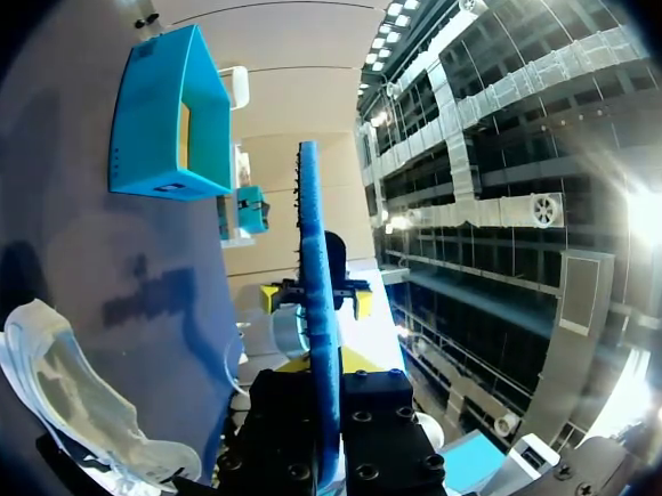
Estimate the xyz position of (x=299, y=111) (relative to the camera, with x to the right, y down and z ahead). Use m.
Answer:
(-0.337, -1.452, 2.255)

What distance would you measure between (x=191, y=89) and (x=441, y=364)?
20.922ft

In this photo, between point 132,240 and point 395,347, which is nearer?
point 132,240

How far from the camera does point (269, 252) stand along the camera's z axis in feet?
7.593

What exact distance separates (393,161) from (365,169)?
1227mm

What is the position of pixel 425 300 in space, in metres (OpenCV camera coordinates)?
(2.466, 1.369, 5.895)

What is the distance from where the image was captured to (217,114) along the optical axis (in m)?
0.582

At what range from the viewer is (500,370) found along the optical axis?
3.427 metres

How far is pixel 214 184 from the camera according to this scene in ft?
1.513

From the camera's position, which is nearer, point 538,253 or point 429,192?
point 538,253

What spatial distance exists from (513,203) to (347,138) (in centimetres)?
267.8

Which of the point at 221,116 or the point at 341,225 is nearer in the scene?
the point at 221,116

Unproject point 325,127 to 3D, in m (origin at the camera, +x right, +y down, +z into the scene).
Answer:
(-0.063, -1.381, 2.515)

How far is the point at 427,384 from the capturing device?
5.506m

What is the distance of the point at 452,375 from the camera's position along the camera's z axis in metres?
4.616

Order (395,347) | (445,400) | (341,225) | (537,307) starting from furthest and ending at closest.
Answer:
(445,400)
(537,307)
(341,225)
(395,347)

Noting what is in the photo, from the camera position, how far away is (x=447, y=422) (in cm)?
454.9

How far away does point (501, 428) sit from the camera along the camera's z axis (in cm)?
280.6

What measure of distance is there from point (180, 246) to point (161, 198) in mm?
144

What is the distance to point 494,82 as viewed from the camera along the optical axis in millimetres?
2619

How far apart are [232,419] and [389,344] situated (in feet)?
5.058

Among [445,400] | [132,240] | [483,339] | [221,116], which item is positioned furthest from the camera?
[445,400]

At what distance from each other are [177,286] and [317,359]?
1.854 ft
